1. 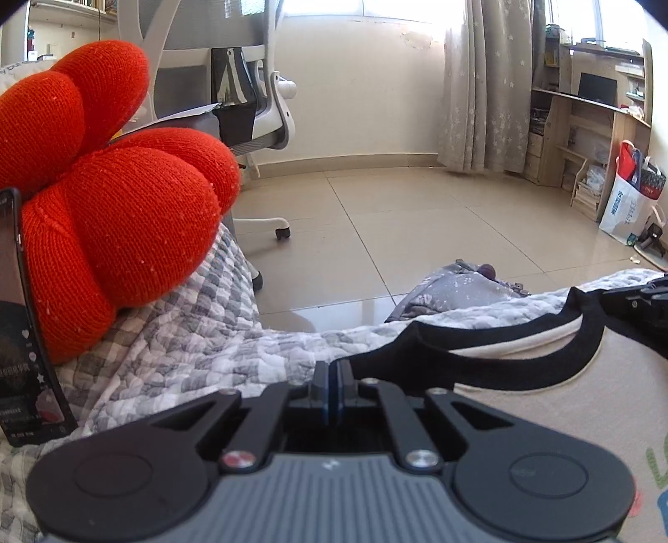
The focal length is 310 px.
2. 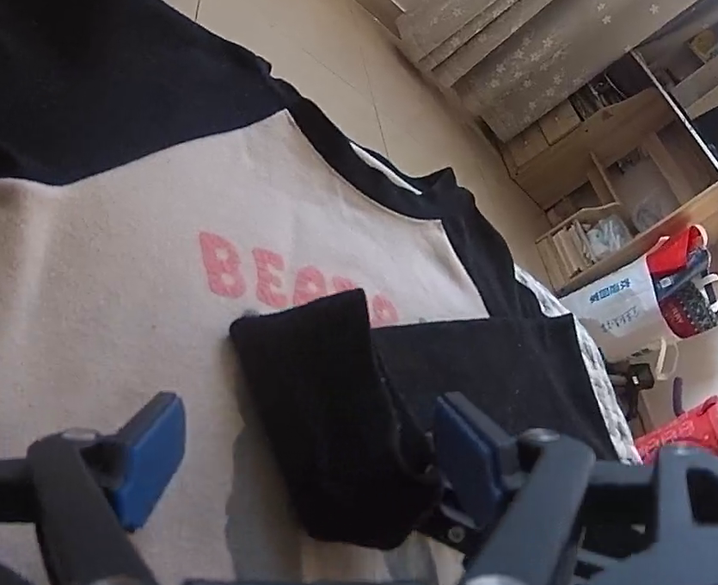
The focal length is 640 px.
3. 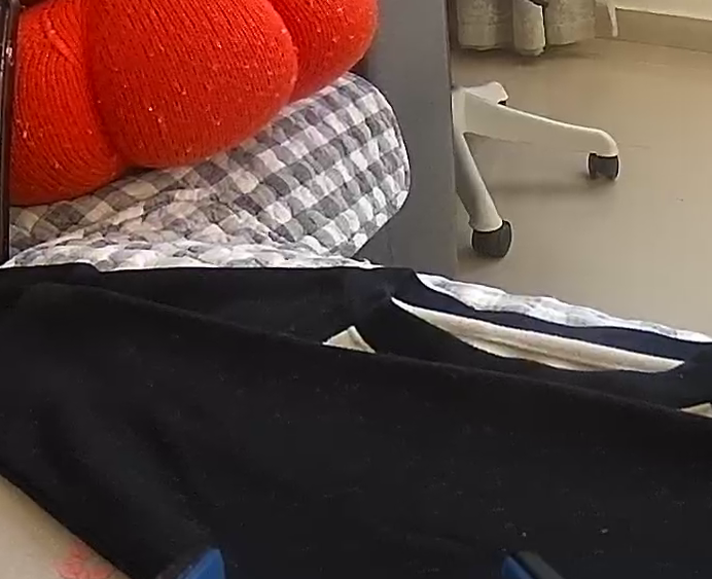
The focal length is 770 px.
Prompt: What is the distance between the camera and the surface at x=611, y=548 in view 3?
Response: around 18.4 cm

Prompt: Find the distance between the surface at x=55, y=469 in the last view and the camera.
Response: around 23.1 cm

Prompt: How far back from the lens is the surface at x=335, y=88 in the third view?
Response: around 62.9 cm

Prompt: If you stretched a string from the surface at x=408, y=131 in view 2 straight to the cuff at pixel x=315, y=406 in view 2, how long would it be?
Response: around 170.7 cm

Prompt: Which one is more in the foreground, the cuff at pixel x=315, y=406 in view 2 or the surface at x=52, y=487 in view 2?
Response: the surface at x=52, y=487 in view 2

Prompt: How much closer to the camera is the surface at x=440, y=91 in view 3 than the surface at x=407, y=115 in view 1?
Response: 94.9 cm

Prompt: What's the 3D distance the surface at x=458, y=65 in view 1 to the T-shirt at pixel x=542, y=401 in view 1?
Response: around 200.4 cm

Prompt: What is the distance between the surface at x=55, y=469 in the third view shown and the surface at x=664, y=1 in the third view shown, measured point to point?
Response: around 207.0 cm

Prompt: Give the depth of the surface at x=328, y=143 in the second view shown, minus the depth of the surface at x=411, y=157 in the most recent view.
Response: -45.8 cm

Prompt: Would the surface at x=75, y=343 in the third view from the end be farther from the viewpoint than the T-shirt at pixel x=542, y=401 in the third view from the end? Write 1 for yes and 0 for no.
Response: 1

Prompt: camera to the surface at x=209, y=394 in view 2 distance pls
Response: around 19.5 cm

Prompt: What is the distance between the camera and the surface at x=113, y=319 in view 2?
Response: around 18.1 cm

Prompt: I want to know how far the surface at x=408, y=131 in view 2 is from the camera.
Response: around 182.5 cm

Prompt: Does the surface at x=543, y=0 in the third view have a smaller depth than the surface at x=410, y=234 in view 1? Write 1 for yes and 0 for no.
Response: 0

